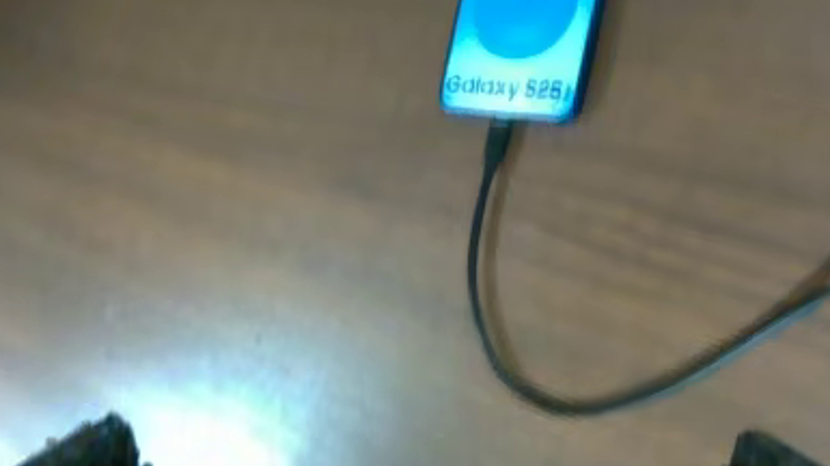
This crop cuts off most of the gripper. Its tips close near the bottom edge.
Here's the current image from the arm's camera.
Measured along the approach axis, the fingertips are short of the phone at pixel column 527, row 20 by 26.9 centimeters.
Seen from the hand camera, aiming at the phone at pixel column 527, row 20 calls for a shift up.
The left-right offset of the phone at pixel column 527, row 20 with respect to the end effector is 4.1 centimeters right.
